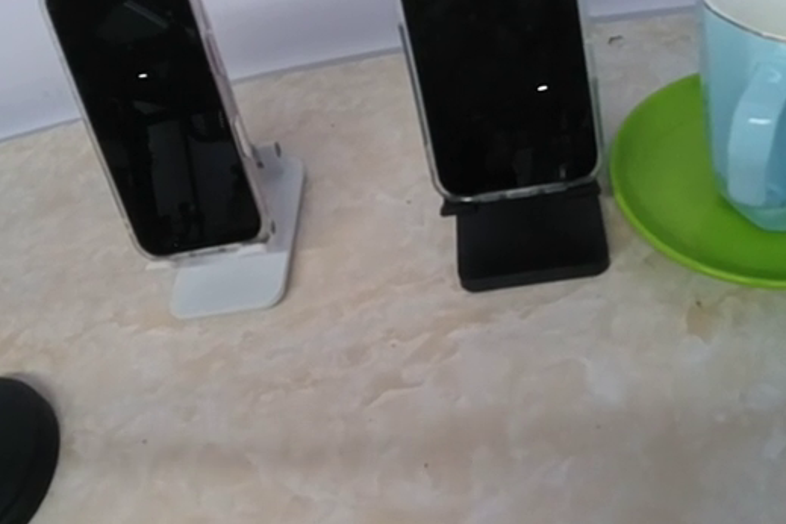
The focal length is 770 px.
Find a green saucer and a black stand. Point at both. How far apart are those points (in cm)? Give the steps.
Green saucer: pixel (664, 177), depth ~ 35.5 cm
Black stand: pixel (545, 238), depth ~ 35.7 cm
Difference across the image ~ 6.7 cm
Depth difference = 35.7 - 35.5 = 0.2 cm
Straight-line distance = sqrt(difference across the image**2 + depth difference**2) = sqrt(6.7**2 + 0.2**2) = 6.7 cm
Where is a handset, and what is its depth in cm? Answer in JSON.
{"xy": [138, 53], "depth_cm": 32.7}
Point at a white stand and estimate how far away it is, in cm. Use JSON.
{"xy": [240, 280], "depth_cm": 40.2}
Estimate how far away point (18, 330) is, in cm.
44.7
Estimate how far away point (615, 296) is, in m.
0.335
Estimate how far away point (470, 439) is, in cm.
31.7
